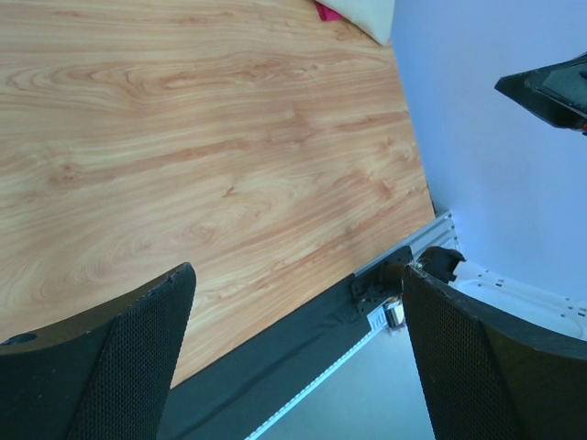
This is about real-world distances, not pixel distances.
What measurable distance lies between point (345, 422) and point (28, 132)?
1.993 ft

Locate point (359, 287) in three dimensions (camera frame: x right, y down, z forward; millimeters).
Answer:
(107, 117, 647)

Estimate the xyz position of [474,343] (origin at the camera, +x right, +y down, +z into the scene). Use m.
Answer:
(0.042, 0.029, 0.086)

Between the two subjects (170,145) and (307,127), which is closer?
(170,145)

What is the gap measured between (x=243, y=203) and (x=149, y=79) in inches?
7.82

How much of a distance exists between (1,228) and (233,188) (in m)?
0.261

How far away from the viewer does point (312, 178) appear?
1.986ft

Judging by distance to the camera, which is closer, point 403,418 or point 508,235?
point 403,418

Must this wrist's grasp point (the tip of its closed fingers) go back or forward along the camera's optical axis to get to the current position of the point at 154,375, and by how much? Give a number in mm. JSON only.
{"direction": "back", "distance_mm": 42}

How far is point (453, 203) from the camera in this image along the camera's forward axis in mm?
877

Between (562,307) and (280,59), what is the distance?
55.7 cm

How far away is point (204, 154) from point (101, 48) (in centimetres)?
16.6

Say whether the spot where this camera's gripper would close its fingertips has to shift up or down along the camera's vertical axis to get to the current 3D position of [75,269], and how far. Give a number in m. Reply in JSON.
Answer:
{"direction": "down", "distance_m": 0.029}

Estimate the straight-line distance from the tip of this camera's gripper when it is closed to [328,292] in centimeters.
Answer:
46.9

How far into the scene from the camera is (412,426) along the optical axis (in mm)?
723

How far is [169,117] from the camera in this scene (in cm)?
45.4

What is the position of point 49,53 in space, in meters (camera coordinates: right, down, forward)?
(-0.266, -0.180, 0.376)

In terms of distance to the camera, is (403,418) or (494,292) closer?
(494,292)

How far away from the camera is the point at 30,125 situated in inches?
14.20

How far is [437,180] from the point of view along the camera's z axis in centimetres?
88.1

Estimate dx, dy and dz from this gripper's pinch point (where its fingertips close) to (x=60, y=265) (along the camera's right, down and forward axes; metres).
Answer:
(-0.248, 0.024, 0.218)

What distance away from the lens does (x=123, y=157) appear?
1.361 ft

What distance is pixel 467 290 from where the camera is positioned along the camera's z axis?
0.542 metres

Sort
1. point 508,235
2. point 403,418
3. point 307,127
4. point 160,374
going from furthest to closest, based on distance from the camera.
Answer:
1. point 508,235
2. point 403,418
3. point 307,127
4. point 160,374

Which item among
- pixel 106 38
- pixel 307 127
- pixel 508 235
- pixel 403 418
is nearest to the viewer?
pixel 106 38

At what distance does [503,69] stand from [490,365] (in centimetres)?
78.9

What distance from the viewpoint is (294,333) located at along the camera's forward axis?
55.2 centimetres
